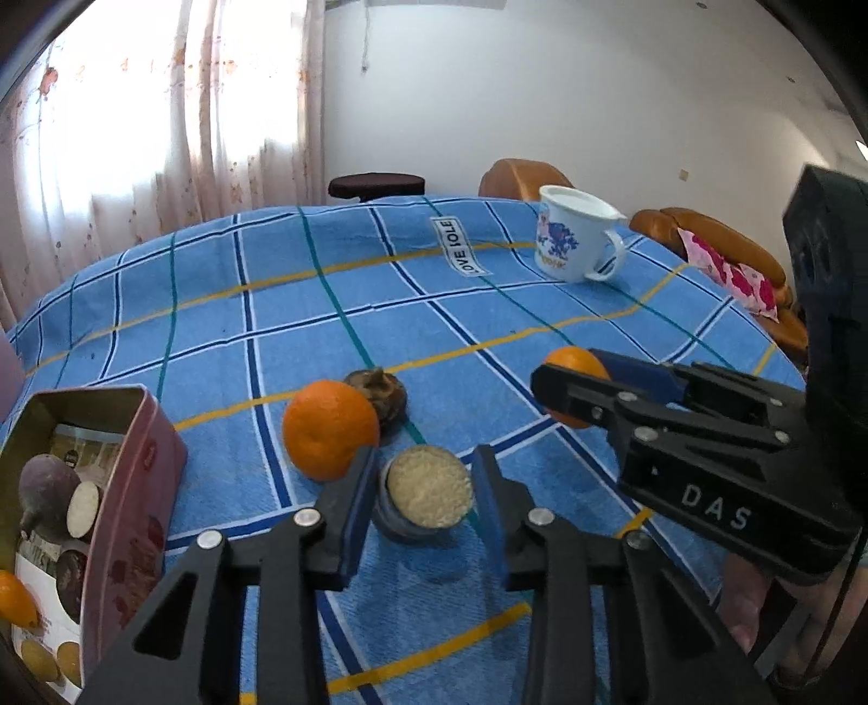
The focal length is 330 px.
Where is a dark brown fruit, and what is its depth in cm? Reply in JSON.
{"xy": [381, 388], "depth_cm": 17.5}
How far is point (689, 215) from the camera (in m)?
1.746
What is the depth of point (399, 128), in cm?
188.7
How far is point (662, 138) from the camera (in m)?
1.593
